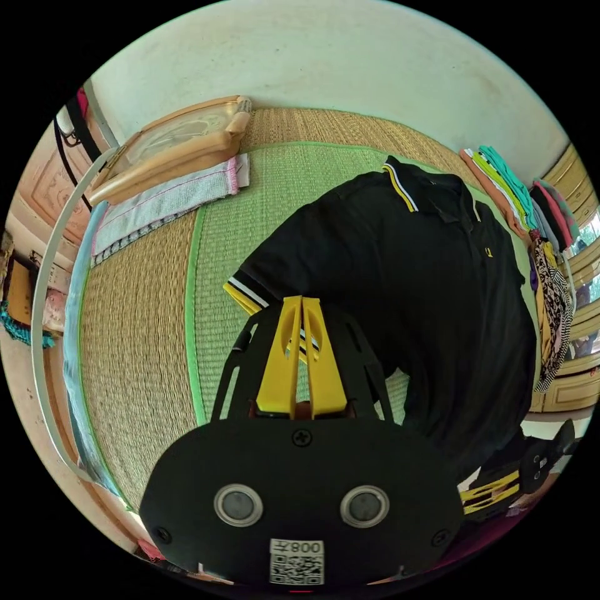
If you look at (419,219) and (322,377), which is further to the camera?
(419,219)

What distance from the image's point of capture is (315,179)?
0.783ft

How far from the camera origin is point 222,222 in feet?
0.683

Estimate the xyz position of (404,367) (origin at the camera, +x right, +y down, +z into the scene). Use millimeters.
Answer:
(124, 75, 183)

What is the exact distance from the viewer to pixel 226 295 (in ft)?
0.618

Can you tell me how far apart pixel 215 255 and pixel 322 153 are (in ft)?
0.899

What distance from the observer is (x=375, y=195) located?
0.727 ft

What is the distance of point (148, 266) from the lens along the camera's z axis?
0.187 m

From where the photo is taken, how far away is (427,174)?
0.839ft

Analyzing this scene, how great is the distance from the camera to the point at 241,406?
59mm

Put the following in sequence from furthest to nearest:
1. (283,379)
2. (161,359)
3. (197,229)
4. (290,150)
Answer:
(290,150) → (197,229) → (161,359) → (283,379)

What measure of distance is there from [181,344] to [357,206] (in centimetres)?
29.0

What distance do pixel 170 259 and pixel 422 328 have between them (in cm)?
34.0

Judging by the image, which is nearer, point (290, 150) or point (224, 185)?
point (224, 185)

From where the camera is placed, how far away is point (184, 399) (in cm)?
16.0

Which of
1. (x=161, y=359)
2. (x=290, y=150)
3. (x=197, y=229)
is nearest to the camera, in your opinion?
(x=161, y=359)

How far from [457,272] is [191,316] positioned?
1.260ft

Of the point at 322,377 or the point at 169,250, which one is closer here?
the point at 322,377

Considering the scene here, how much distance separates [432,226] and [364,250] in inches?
5.75

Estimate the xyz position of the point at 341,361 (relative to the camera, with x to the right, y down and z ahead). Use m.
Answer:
(0.018, 0.026, 0.078)

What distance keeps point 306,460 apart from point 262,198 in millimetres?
277

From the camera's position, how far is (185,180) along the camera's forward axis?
19.7 cm

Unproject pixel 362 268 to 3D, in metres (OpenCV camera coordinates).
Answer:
(0.074, -0.046, 0.207)
